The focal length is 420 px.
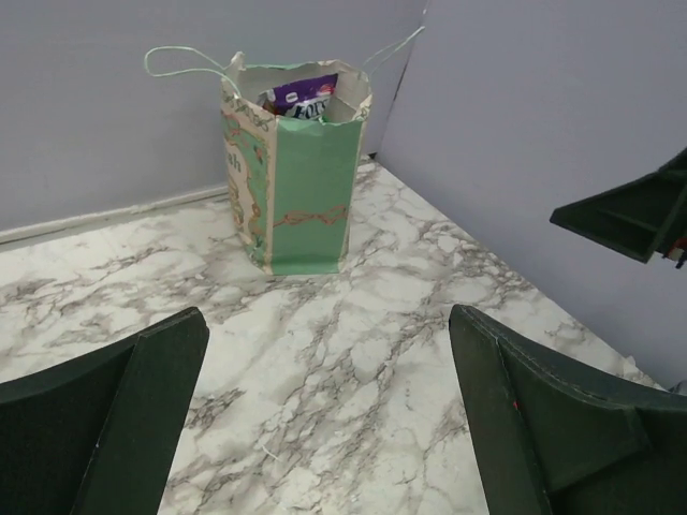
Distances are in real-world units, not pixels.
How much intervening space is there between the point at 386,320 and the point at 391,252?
15.6cm

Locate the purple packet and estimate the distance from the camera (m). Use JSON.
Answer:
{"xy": [304, 97], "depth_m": 0.559}

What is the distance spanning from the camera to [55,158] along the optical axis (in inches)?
20.92

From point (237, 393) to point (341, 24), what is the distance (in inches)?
23.31

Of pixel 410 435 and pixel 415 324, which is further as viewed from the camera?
pixel 415 324

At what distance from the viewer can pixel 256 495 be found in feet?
1.320

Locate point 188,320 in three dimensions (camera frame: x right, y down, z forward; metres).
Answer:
(-0.049, 0.018, 0.130)

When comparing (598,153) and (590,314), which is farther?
(590,314)

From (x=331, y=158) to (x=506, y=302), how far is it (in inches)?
16.27

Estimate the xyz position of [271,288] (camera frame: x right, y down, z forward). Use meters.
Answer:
(-0.109, 0.035, 0.600)

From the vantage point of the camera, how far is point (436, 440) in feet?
1.629

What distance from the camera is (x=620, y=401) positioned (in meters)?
0.066

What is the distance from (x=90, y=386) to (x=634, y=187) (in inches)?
14.04

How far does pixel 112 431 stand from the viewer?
8.8 cm

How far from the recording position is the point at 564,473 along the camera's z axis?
0.245 feet

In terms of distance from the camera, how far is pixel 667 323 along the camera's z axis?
0.669 m

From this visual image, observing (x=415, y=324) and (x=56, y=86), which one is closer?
(x=56, y=86)

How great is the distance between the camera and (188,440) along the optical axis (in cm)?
42.2
